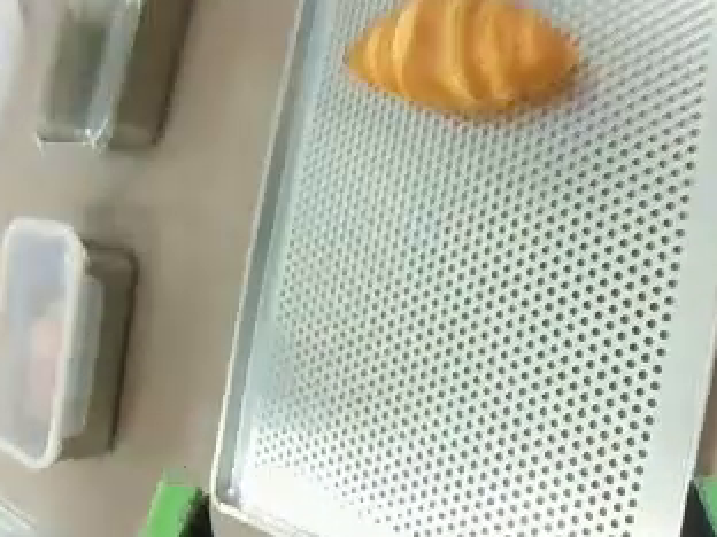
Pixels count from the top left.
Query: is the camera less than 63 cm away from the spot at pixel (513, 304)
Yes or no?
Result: Yes
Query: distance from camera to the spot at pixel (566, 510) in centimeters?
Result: 39.3
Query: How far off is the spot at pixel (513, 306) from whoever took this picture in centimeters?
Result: 42.6
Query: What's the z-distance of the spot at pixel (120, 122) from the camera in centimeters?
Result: 60.9
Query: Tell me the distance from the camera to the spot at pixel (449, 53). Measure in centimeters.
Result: 41.5
